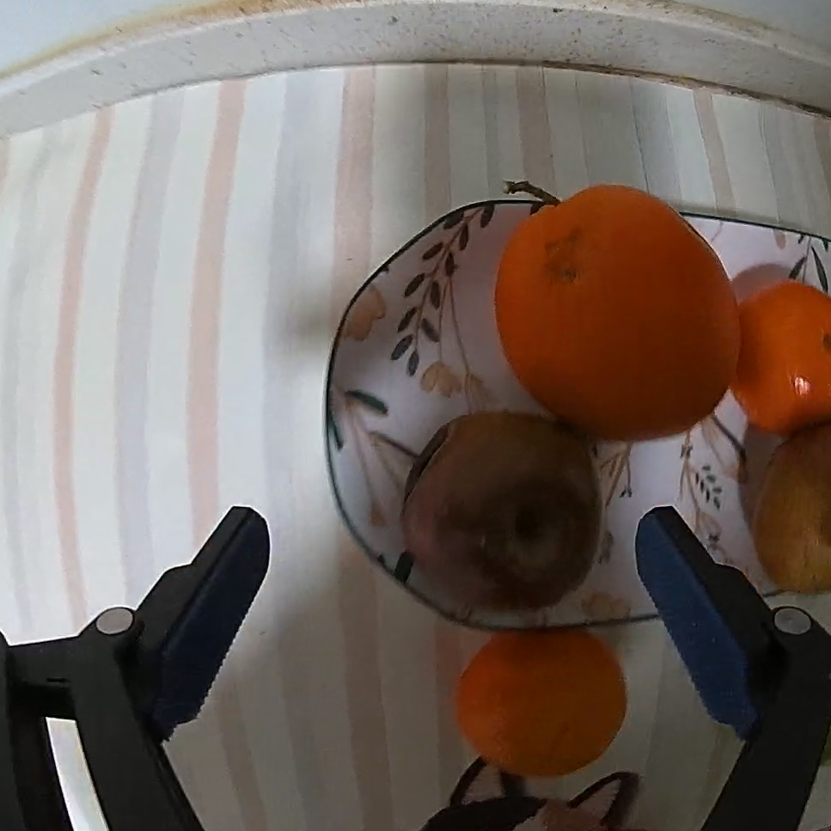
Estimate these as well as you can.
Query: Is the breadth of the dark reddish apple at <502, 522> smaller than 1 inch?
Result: no
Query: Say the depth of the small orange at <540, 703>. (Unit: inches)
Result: about 5.8 inches
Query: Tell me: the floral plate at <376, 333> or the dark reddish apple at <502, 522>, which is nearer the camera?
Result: the dark reddish apple
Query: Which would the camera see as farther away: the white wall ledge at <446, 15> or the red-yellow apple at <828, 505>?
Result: the white wall ledge
